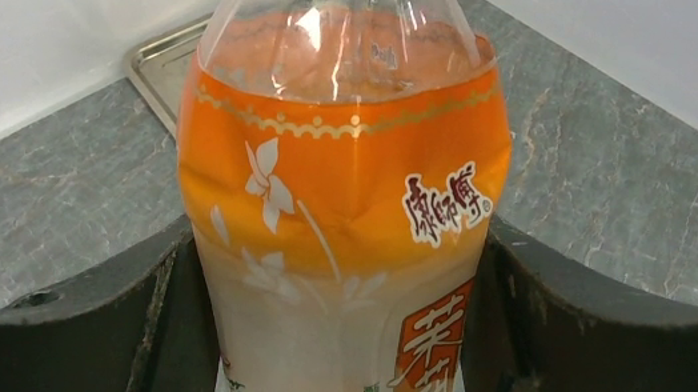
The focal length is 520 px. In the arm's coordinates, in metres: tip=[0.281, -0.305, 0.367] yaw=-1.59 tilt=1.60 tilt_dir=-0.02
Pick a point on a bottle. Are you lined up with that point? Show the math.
Bottle: at (345, 132)
Where the gripper would land if it went straight down: (343, 200)
Error right in the image: about 0.000 m
Error up in the image: about -0.035 m, after correcting for the viewing angle (in raw pixels, the point is above the landing spot)
Image right, in the arm's axes = (cos(yaw), sin(yaw)) = (cos(-1.59), sin(-1.59)) = (-0.019, -1.000)
Image up, in the arm's axes = (-sin(yaw), cos(yaw)) = (1.000, -0.019)
Move = error right * image right + error up * image up = 0.000 * (-0.019, -1.000) + (-0.035) * (1.000, -0.019) = (-0.035, 0.001) m
Goal = tip + move = (0.281, -0.305) + (-0.035, 0.001) = (0.246, -0.304) m
Length of the move = sqrt((-0.035)^2 + 0.001^2) = 0.035 m
Lined up (within 0.02 m)? 0.035 >= 0.02, so no
